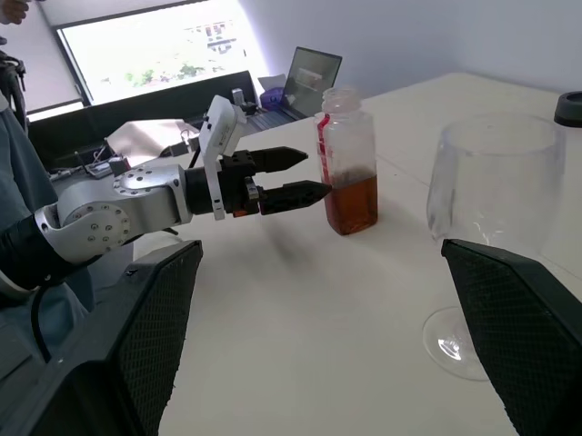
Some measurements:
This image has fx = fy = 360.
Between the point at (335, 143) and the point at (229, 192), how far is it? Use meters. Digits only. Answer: 0.111
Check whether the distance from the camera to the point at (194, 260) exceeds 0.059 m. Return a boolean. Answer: True
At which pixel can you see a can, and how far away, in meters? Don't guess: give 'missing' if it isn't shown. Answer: missing
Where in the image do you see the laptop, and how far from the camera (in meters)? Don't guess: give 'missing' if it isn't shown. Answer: (315, 77), 1.163 m
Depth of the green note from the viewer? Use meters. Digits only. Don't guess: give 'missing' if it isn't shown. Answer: missing
